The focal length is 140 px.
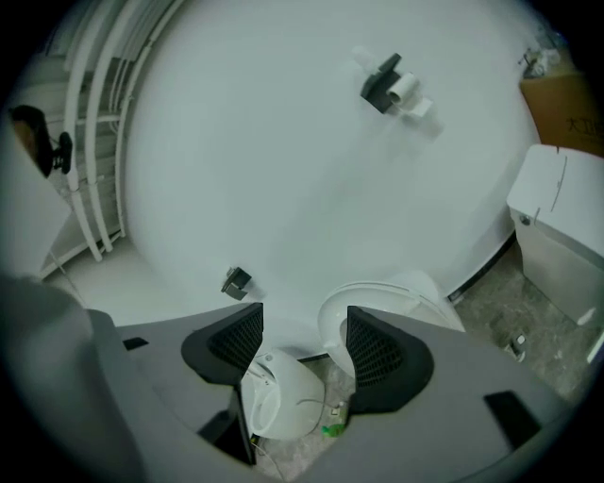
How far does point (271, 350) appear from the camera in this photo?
0.890 meters

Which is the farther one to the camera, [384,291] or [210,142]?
[210,142]

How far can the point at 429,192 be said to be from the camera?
1.339ft

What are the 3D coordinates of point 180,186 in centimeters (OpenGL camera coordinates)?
(-65.6, 27.3, -60.5)

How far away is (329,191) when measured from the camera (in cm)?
49.3

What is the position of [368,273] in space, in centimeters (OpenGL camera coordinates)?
(30.2, -16.5, -61.0)

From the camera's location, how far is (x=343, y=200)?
1.628ft

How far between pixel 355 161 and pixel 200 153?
65.4 centimetres

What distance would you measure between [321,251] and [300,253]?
94 millimetres

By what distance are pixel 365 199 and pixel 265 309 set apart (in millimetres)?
907

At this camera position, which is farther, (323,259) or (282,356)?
(282,356)

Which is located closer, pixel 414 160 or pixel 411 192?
pixel 414 160

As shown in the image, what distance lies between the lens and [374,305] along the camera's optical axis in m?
0.309

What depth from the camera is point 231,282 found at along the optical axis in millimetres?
703

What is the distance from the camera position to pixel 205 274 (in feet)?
2.875

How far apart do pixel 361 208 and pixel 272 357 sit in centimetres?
109.3

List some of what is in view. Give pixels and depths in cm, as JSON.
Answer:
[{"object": "raised seat", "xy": [351, 300], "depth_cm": 32.8}]

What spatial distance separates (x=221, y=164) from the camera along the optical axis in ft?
1.700
